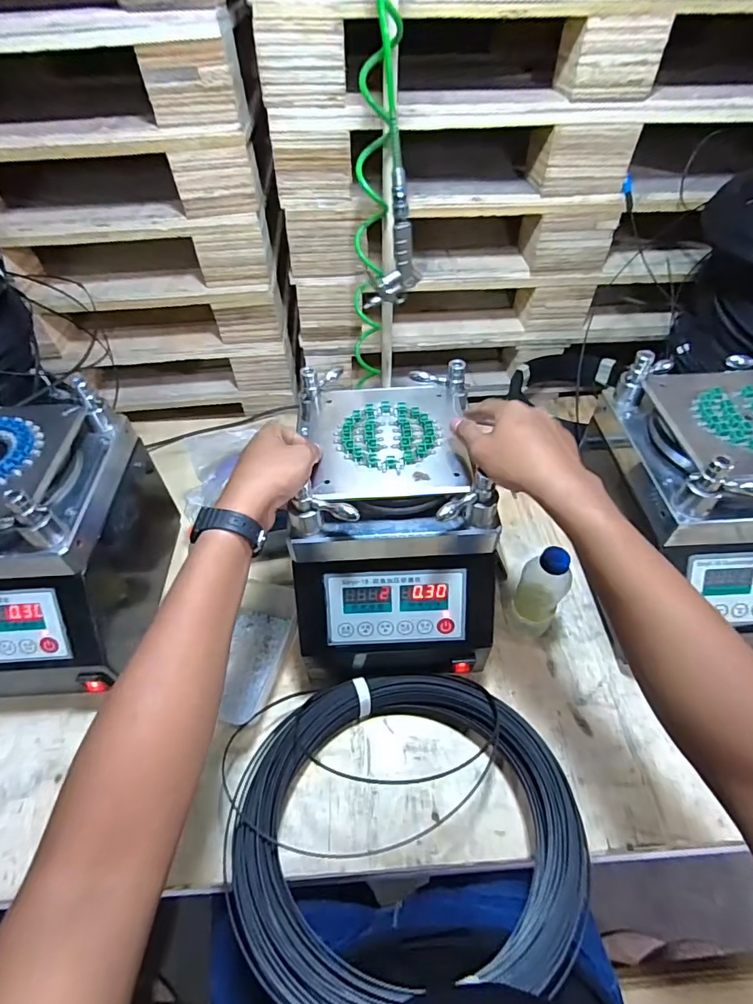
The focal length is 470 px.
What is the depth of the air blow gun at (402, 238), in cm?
67.2
